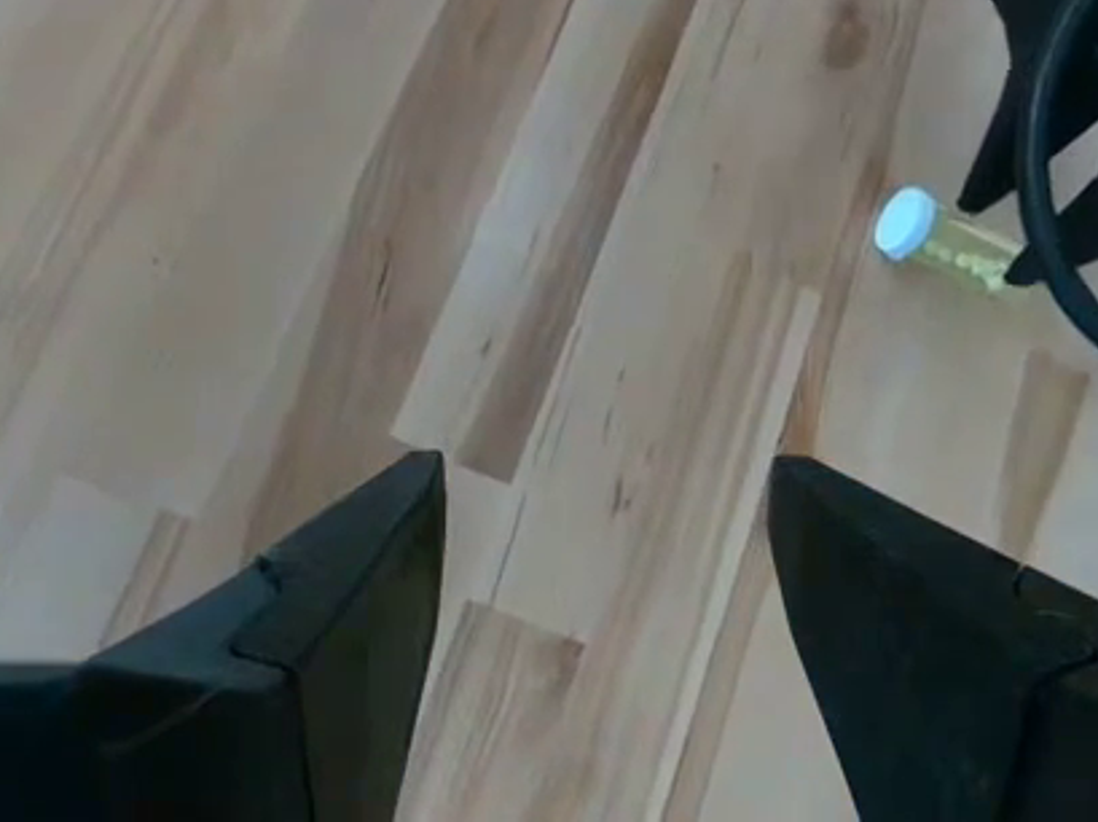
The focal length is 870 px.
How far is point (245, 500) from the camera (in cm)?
27.3
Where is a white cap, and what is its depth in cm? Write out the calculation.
Position in the image: (911, 208)
Opposite edges: (883, 250), (928, 193)
Apparent size = sqrt((928 - 883)^2 + (250 - 193)^2) = 73 px
Actual size: about 2.6 cm
Depth = focal length * actual size / apparent size = 870 * 2.6 / 73 = 31.0 cm
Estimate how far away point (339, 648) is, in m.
0.065
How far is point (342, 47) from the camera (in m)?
0.305
